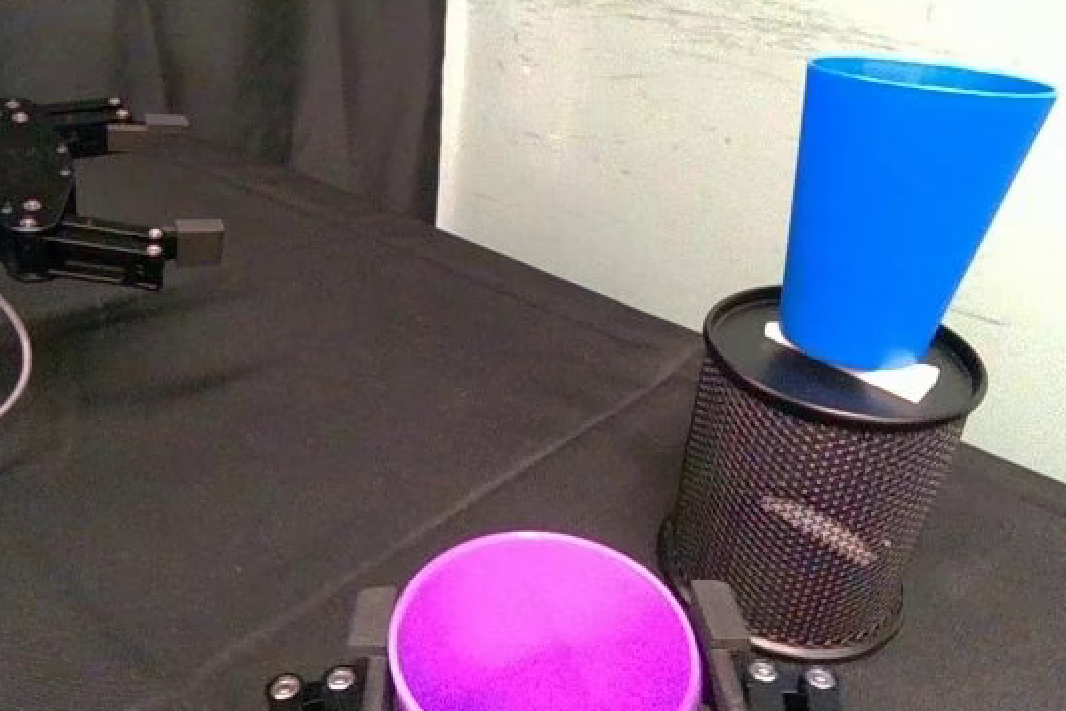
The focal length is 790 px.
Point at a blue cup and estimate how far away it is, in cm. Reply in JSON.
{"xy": [912, 149], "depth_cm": 19.7}
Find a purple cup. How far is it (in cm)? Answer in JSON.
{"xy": [547, 657], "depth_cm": 16.9}
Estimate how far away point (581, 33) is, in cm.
80.0
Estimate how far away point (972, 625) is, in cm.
28.0
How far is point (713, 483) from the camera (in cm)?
25.7
